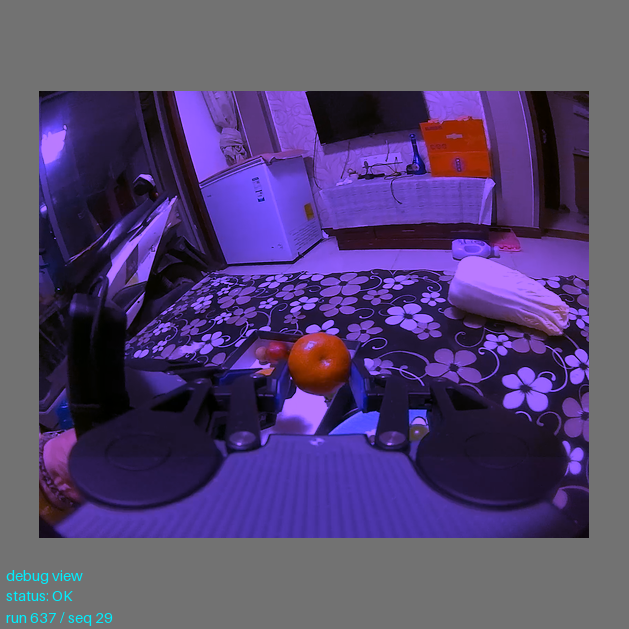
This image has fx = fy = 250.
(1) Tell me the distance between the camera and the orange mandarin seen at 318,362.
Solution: approx. 0.13 m
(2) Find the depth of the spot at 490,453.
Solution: approx. 0.04 m
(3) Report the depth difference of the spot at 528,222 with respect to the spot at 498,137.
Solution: approx. 0.23 m
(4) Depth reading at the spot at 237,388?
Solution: approx. 0.08 m
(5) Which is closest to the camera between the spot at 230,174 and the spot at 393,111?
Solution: the spot at 393,111
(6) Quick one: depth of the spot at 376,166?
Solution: approx. 1.82 m
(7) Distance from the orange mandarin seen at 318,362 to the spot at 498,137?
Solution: approx. 2.08 m
